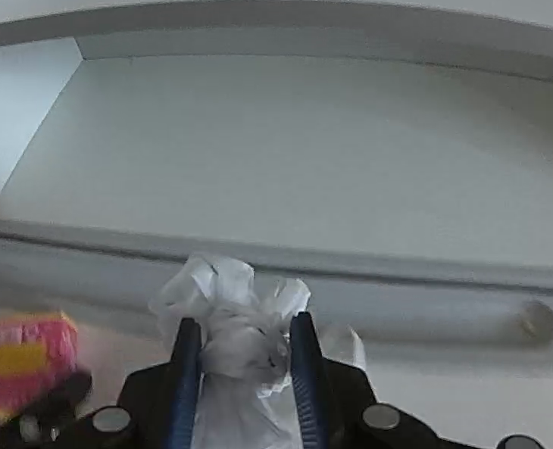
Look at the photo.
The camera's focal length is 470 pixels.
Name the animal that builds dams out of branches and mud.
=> Beavers build dams out of branches and mud.
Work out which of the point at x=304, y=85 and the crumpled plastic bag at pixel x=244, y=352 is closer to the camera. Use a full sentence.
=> Of the two, the point at x=304, y=85 and the crumpled plastic bag at pixel x=244, y=352, the one nearest the camera is the crumpled plastic bag at pixel x=244, y=352.
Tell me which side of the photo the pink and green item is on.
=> The pink item is on the left, but it's pink and yellow rather than pink and green.
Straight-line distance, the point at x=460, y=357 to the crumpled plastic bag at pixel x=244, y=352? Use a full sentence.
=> Between the point at x=460, y=357 and the crumpled plastic bag at pixel x=244, y=352, the distance is 121 mm.
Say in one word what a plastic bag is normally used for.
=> Carrying
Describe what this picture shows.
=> Two dark gripper fingers are around a crumpled white plastic bag in front of a pale grey surface, with a pink and yellow item at the lower left.
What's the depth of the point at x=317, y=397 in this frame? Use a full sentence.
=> The scene depth at the point at x=317, y=397 is 86 mm.
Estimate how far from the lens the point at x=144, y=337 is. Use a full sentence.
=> In this image, the depth of the point at x=144, y=337 is roughly 207 mm.
